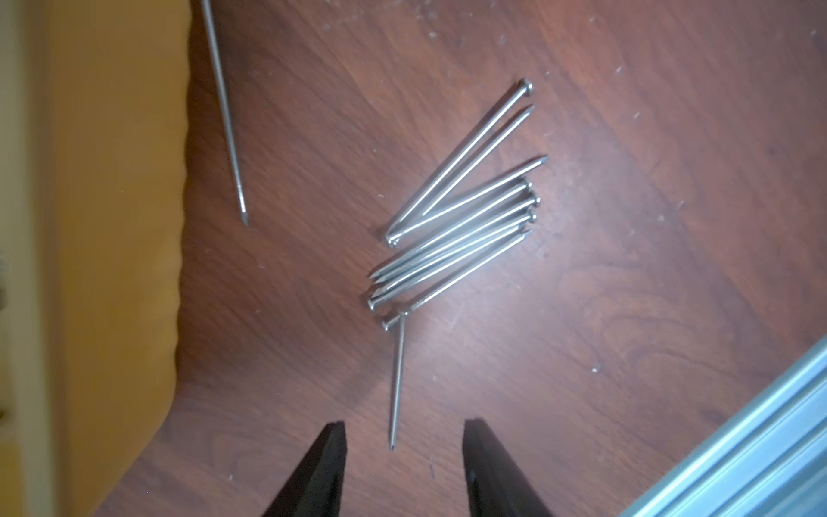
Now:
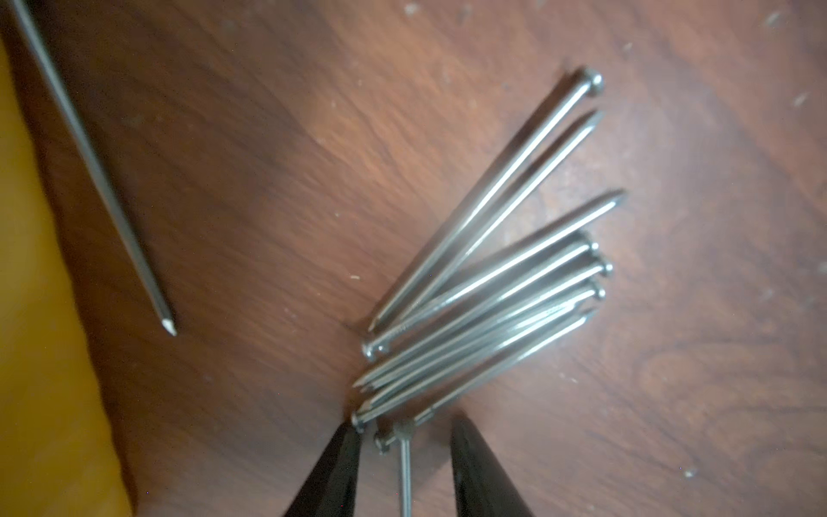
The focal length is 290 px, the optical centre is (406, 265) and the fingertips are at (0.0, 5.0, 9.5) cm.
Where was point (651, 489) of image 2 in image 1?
[570, 382]
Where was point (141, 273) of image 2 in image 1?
[235, 174]
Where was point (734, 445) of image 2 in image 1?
[621, 346]
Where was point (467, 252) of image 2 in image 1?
[454, 184]
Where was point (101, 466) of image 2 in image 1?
[167, 336]
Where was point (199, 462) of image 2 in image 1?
[238, 344]
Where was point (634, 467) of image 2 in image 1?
[558, 362]
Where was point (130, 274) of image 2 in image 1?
[224, 177]
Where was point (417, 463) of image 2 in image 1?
[408, 349]
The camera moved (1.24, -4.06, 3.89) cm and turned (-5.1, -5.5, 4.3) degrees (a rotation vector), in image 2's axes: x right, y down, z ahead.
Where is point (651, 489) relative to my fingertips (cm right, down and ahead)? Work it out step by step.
Same point in image 1: (570, 382)
Lens distortion: small
Without the rotation = (570, 382) rotated by (5.1, 5.5, -4.3) degrees = (611, 345)
Parallax in y = 345 - 489 = -144 px
Pixels from centre = 345 - 265 = 80 px
Depth = (focal length · move down - pixels from centre · move ahead) / parallax = (290 · (-4.06) - 80 · 3.89) / (-144) = (-1177.4 - 311.2) / (-144) = -1488.6 / (-144) = 10.3 cm
Right of the camera ≈ 8.8 cm
Down from the camera ≈ 7.5 cm
From the fingertips = (right, down, depth) - fingertips = (8.8, 7.5, 10.3) - (0.0, 5.0, 9.5) = (8.8, 2.5, 0.8) cm
Between the fingers? no
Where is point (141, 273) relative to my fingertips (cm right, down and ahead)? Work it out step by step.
Same point in image 1: (235, 174)
Lens distortion: small
Without the rotation = (235, 174) rotated by (5.1, 5.5, -4.3) degrees = (259, 162)
Parallax in x = 259 - 141 = 118 px
Pixels from centre = 259 - 406 = -147 px
Depth = (focal length · move right - pixels from centre · move ahead) / parallax = (290 · 1.24 - (-147) · 3.89) / 118 = (359.6 - (-571.83)) / 118 = 931.43 / 118 = 7.9 cm
Right of the camera = (x - centre x) · depth / focal length = (141 - 406) · 7.9 / 290 = -7.2 cm
Down from the camera = (y - centre y) · depth / focal length = (273 - 265) · 7.9 / 290 = 0.2 cm
From the fingertips = (right, down, depth) - fingertips = (-7.2, 0.2, 7.9) - (0.0, 5.0, 9.5) = (-7.2, -4.8, -1.6) cm
Between the fingers? no
